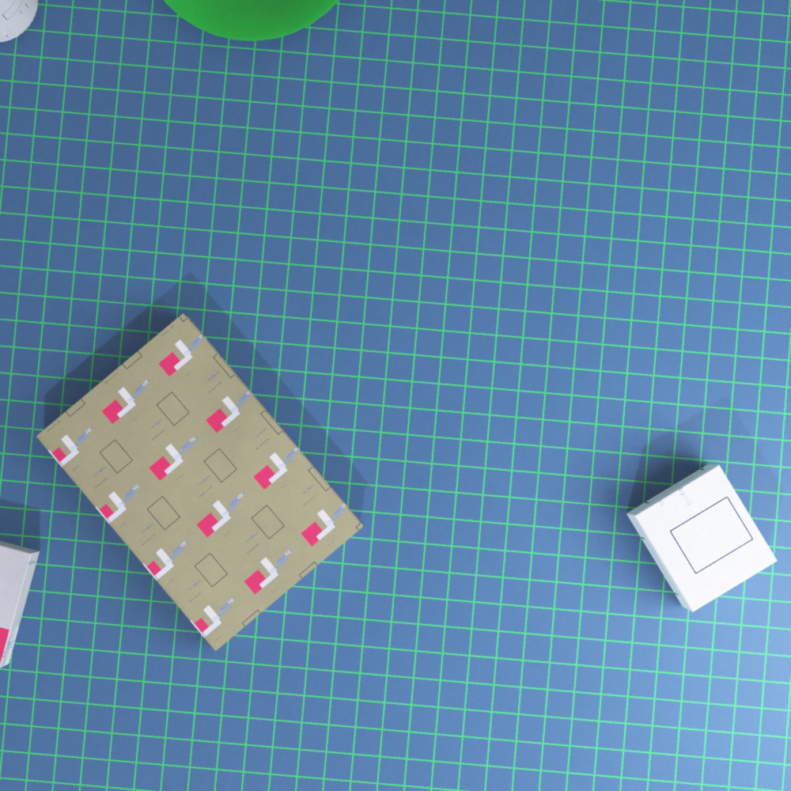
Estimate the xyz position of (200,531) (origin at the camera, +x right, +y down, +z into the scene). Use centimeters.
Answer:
(-14.2, 9.9, 118.6)

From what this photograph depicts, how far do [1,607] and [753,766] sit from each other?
565 millimetres

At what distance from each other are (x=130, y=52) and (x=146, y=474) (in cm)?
31.9

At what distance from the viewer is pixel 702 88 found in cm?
122.4

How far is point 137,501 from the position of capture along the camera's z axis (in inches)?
46.71

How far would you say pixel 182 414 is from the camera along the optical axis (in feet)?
3.901

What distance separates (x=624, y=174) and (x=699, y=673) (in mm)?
376

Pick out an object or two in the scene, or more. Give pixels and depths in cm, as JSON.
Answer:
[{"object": "box", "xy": [702, 537], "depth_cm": 116.9}]

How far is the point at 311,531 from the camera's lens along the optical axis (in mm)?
1186

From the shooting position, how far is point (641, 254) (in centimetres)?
121.9

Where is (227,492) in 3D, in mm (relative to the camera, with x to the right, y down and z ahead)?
(-123, 71, 1187)

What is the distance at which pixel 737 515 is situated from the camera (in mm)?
1170

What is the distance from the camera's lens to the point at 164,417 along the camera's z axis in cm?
118.9

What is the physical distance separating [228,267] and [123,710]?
1.110 ft

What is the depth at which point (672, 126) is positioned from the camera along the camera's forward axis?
1.223 meters
